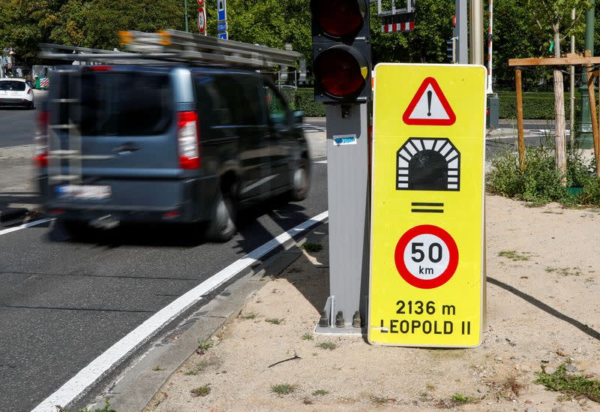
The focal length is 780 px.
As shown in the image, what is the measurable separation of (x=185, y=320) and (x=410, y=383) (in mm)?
2077

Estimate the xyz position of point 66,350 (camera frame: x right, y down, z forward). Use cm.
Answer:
(-154, 95, 511)

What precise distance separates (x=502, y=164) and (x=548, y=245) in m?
3.64

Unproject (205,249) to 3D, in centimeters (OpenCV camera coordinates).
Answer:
(-101, 47, 833)

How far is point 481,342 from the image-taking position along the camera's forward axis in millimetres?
4906

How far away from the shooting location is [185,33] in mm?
8305

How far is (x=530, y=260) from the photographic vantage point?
715 centimetres

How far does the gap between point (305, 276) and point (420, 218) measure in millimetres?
2041

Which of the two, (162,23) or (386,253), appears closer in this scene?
(386,253)

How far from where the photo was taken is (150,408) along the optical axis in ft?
13.4

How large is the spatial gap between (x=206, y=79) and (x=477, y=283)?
4199 mm

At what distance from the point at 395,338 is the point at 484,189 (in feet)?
3.59

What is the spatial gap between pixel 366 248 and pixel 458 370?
3.58ft

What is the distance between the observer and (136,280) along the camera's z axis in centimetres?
695

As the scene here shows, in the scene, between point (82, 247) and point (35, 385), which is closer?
point (35, 385)

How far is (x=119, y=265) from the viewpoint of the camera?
7.54 m

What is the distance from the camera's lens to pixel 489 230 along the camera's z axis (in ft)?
28.7

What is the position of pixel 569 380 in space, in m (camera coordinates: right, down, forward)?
(1.47, 0.95, 4.22)

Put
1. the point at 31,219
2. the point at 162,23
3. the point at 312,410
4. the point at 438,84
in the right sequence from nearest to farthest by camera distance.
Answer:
the point at 312,410 < the point at 438,84 < the point at 31,219 < the point at 162,23

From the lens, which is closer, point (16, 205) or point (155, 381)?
point (155, 381)

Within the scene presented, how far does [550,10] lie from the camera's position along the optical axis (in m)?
11.7

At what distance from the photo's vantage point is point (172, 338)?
5254mm

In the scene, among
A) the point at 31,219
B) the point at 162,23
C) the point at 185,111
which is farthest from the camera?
the point at 162,23
